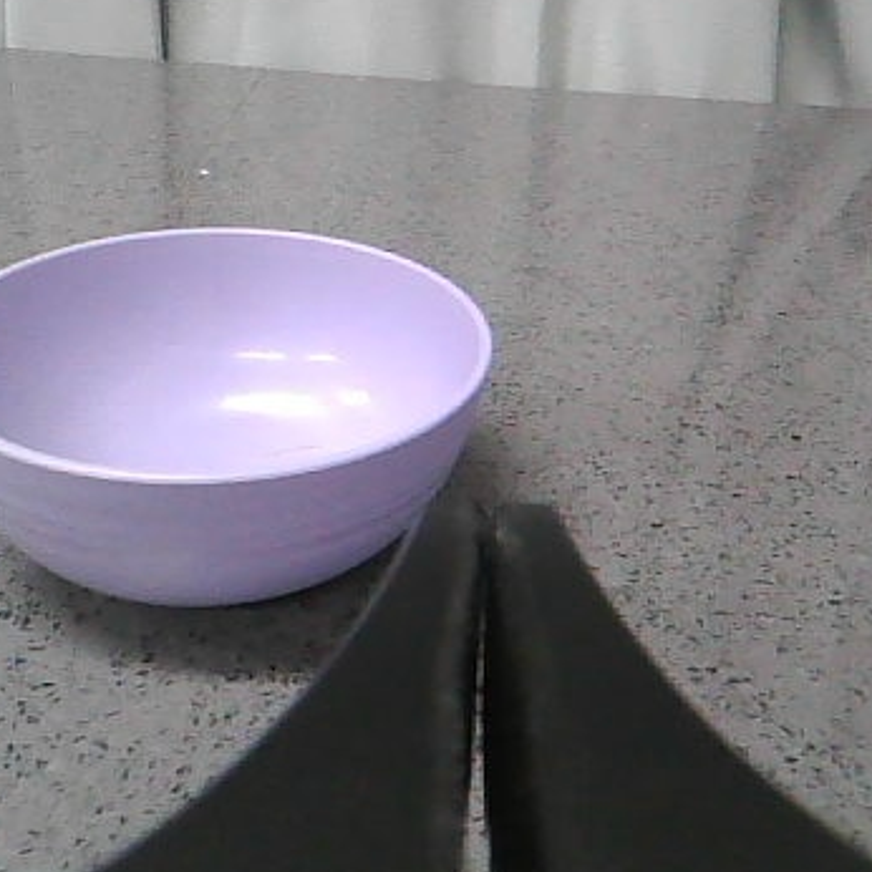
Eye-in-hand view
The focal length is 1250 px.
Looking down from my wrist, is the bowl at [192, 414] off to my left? yep
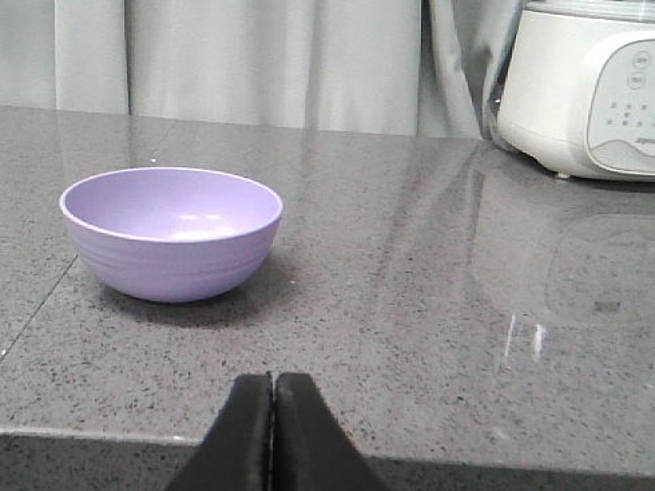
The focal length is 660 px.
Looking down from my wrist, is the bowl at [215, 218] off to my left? yep
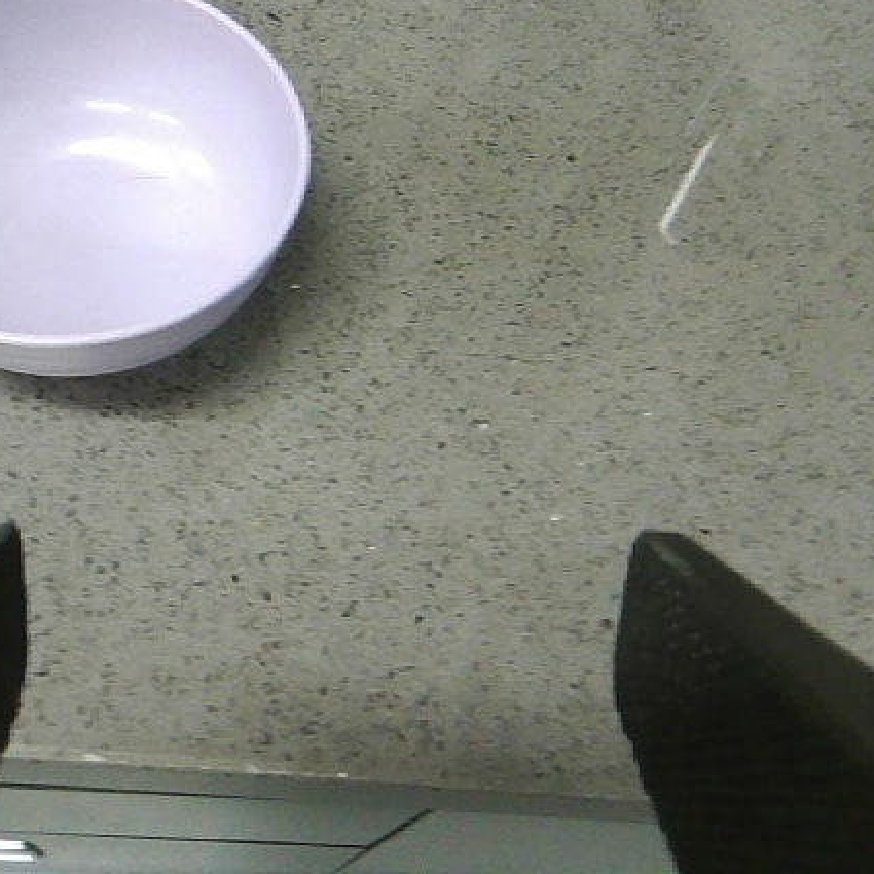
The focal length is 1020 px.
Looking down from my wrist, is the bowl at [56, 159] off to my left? yep
